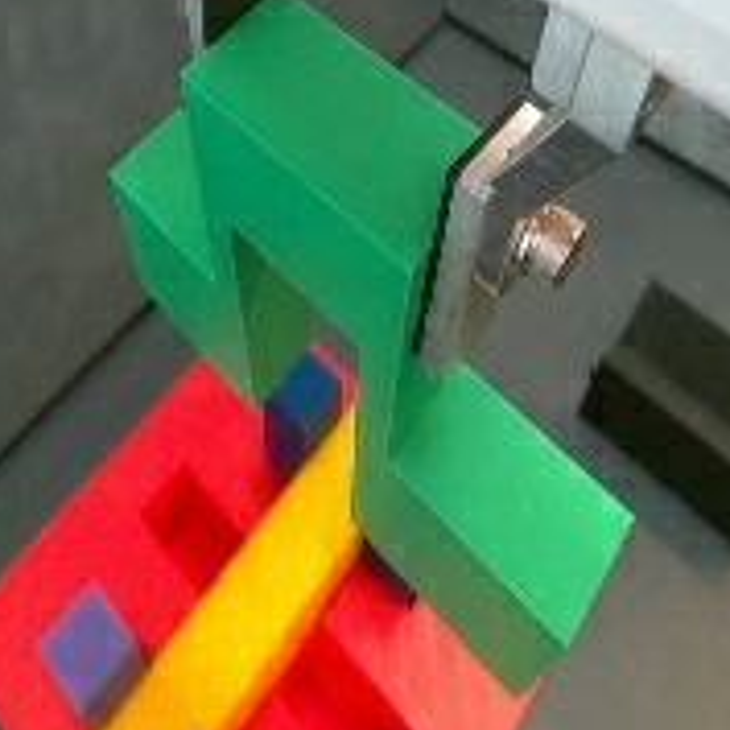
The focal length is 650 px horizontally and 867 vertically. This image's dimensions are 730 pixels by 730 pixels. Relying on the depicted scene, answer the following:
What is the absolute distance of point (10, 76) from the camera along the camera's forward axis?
1.316 feet

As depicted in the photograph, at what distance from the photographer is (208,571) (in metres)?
0.378

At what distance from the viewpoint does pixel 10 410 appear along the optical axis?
408 mm

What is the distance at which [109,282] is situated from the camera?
44.9cm

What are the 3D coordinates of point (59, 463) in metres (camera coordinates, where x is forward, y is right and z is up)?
(0.412, -0.204, -0.050)

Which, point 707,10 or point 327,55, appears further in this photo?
point 327,55

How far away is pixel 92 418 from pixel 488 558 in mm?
343

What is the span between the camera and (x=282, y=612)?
0.984 ft

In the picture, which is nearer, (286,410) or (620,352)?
(286,410)

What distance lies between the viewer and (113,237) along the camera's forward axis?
450 mm

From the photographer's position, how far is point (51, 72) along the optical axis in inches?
16.47

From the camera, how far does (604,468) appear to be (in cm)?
44.5

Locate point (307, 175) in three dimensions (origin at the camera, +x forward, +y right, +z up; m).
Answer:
(0.133, -0.012, 0.030)

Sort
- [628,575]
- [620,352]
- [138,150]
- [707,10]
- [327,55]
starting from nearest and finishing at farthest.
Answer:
[707,10] < [327,55] < [138,150] < [628,575] < [620,352]

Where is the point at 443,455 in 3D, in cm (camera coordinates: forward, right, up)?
(17.7, 2.0, -1.8)

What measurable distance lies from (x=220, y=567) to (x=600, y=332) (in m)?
0.304

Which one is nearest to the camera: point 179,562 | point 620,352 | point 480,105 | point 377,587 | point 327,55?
point 327,55

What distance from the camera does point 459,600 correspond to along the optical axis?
18.7 centimetres

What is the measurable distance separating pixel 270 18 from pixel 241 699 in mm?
219

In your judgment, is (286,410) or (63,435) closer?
(286,410)

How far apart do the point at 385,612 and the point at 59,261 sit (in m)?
0.282

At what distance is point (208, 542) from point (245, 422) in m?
0.062
